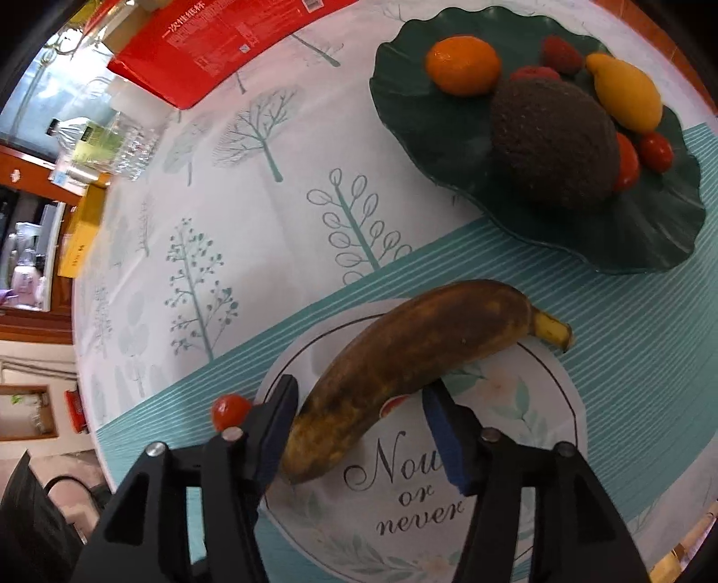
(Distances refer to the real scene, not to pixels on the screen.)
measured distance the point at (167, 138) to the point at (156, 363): 0.29 m
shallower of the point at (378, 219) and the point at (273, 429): The point at (273, 429)
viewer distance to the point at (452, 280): 0.13 m
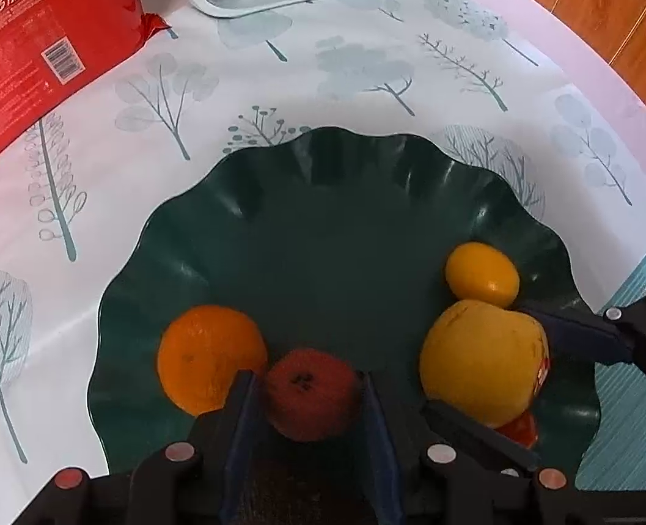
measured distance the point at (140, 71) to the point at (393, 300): 0.25 m
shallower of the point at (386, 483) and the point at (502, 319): The point at (386, 483)
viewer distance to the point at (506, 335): 0.12 m
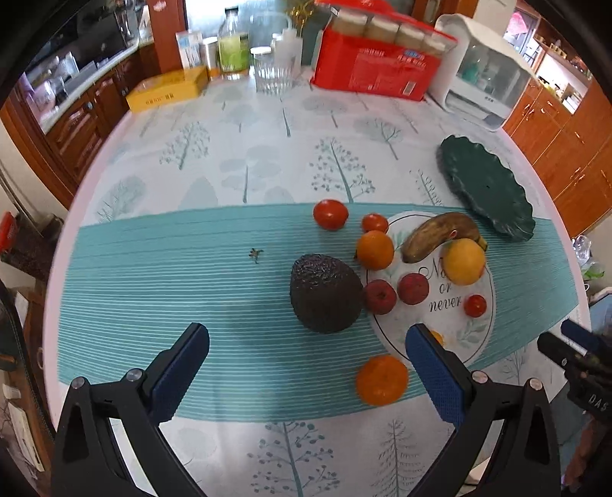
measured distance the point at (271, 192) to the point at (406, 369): 0.24 m
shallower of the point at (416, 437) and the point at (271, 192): The point at (416, 437)
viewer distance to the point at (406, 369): 0.18 m
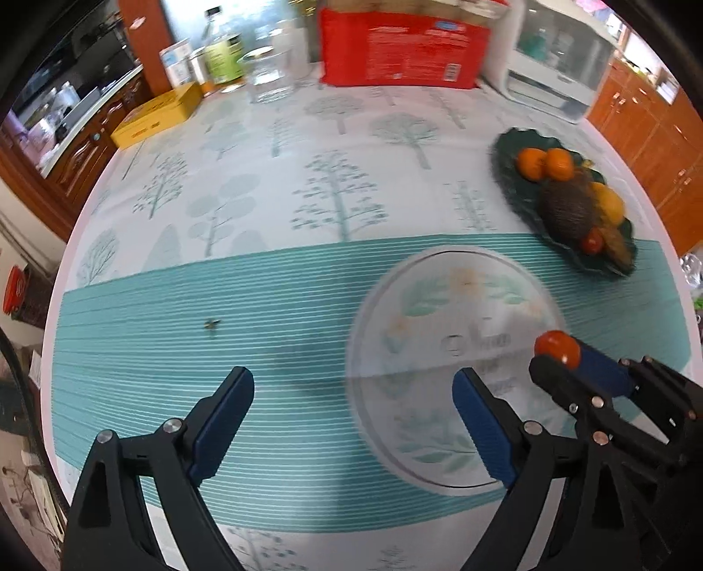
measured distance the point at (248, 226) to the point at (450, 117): 0.32 m
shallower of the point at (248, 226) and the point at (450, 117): The point at (248, 226)
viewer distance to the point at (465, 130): 0.30 m
